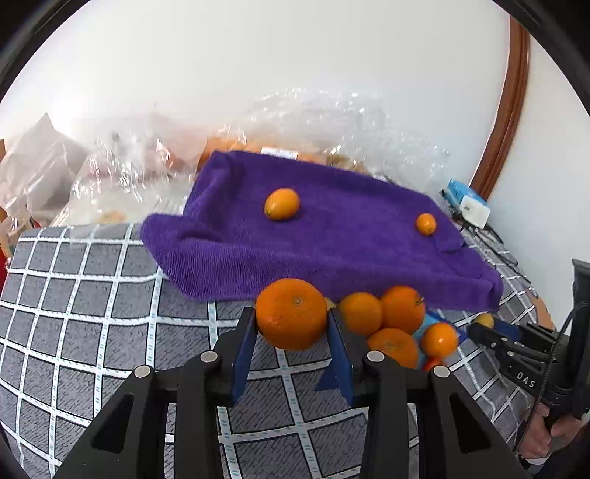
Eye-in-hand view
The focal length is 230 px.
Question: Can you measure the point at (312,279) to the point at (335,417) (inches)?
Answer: Estimated: 3.7in.

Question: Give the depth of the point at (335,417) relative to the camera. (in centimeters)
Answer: 11.0cm from the camera.

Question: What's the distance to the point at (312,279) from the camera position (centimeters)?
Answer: The depth is 15.8cm.

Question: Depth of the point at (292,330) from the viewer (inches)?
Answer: Roughly 4.1in.

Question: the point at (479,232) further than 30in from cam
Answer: nope

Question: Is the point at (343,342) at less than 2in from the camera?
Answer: nope

